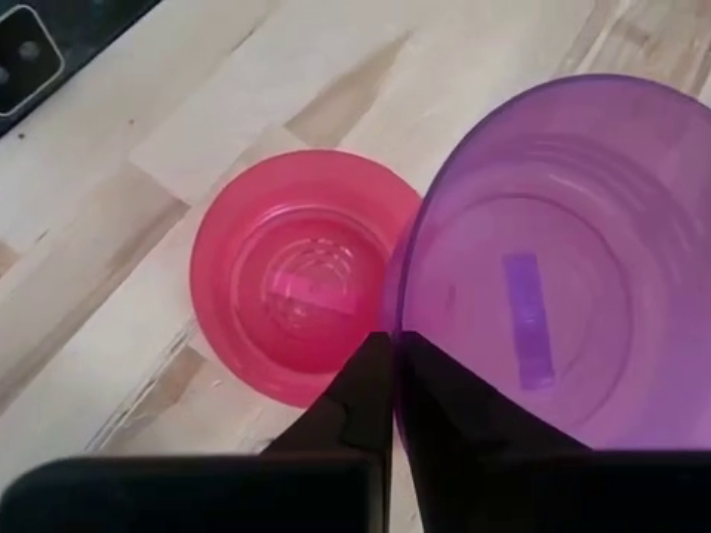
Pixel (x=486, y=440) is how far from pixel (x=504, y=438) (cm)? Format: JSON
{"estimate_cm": 0.2}
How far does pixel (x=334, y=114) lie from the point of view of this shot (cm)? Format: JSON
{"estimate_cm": 28.6}
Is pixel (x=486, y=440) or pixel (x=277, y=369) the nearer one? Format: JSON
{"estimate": "pixel (x=486, y=440)"}
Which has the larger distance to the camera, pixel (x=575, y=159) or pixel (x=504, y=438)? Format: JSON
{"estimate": "pixel (x=575, y=159)"}
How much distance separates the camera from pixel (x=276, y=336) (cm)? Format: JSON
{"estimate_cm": 24.3}
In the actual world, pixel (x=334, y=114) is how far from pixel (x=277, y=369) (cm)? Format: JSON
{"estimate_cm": 15.1}
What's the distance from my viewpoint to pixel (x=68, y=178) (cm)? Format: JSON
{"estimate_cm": 24.3}
